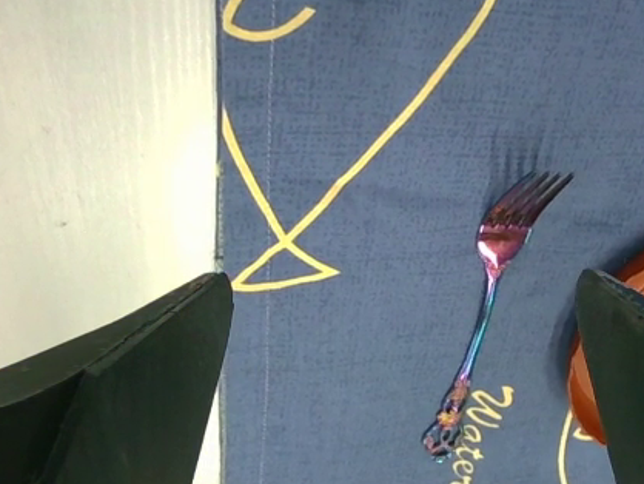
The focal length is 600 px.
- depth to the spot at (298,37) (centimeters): 22.4
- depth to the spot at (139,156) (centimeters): 24.2
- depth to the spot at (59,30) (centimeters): 21.5
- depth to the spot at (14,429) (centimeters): 7.4
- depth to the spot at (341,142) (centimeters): 24.9
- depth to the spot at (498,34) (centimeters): 23.1
